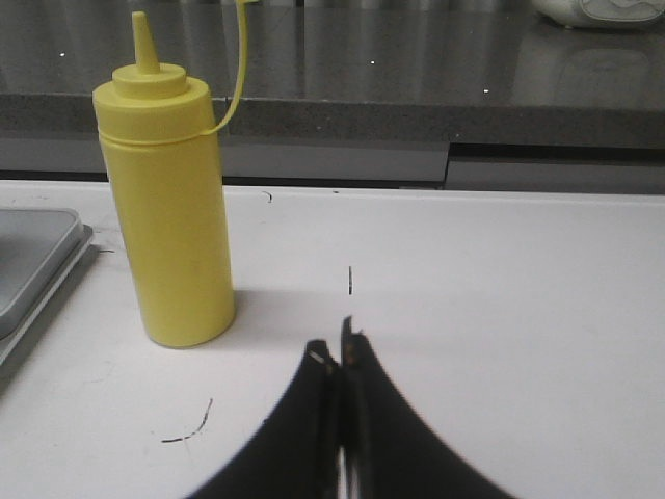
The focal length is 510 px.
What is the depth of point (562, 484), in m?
0.263
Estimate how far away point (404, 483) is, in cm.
6.3
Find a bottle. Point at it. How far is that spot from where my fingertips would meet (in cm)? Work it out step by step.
Where the fingertips would meet: at (342, 378), depth ≈ 11.7 cm
Bottle: at (153, 111), depth ≈ 26.5 cm
Forward = object depth - fingertip depth = 26.5 - 11.7 = 14.8 cm
Right of the fingertips ≈ -9.4 cm
Down from the fingertips ≈ -9.7 cm
Total distance = √(forward² + right² + down²) = √(14.8² + (-9.4)² + (-9.7)²) = 20.0 cm
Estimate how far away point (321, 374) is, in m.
0.094
